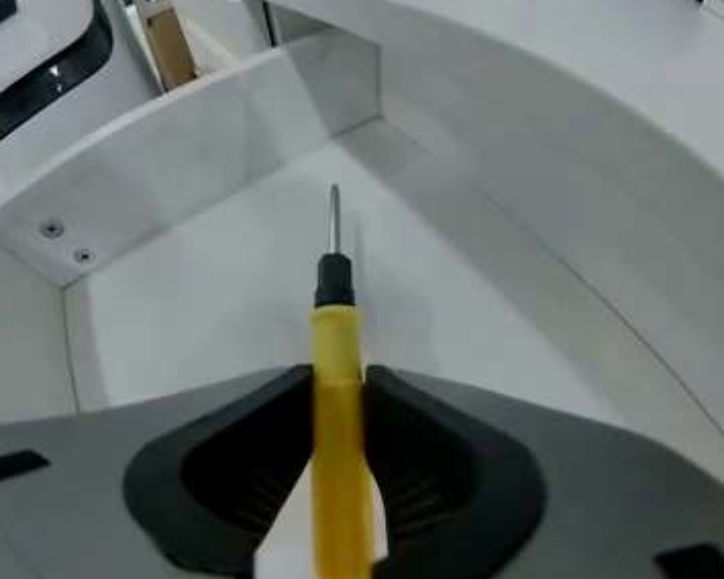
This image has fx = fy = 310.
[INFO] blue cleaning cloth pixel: No blue cleaning cloth visible.
[INFO] measured depth of the screwdriver (cm): 10.7
